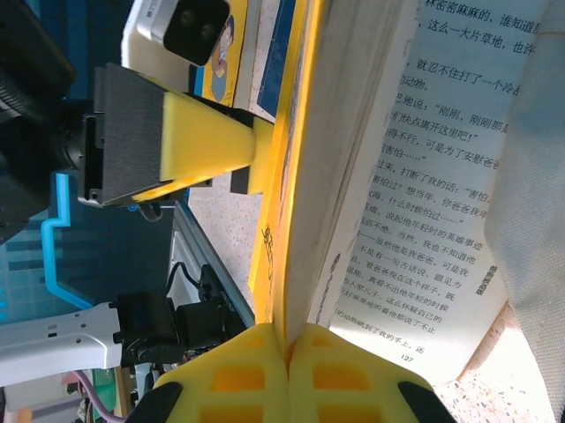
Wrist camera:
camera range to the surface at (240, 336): 8.3 centimetres
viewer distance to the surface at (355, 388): 6.9 centimetres
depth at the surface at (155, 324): 42.1 centimetres
